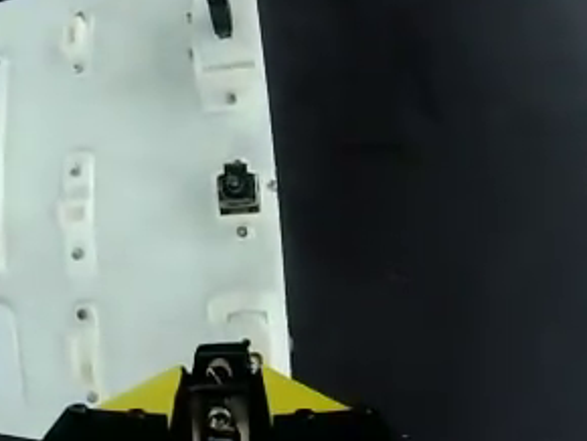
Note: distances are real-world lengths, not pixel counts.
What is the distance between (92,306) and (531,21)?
30.7 cm

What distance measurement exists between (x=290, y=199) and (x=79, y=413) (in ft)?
0.476

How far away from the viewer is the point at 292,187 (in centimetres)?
20.5

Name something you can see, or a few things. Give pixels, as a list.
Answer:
- white socket block (247, 318)

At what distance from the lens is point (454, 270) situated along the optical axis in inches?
8.26

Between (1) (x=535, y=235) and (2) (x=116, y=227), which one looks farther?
(1) (x=535, y=235)

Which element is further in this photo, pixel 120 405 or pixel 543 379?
pixel 543 379

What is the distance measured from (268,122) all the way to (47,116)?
0.371ft

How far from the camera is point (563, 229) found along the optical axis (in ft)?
0.715

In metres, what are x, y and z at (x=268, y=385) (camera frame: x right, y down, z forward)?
(-0.005, 0.039, 0.096)

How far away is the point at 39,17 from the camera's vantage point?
191 millimetres

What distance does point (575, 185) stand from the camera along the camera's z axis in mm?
221

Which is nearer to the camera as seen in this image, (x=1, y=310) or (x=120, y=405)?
(x=120, y=405)

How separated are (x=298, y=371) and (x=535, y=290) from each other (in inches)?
5.50

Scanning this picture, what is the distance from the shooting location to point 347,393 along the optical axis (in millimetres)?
201

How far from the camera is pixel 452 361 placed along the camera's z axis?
20.7cm

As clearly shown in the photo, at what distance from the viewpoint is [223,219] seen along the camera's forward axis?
0.630 feet

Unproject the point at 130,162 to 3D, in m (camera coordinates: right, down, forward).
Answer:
(-0.076, -0.027, 0.190)
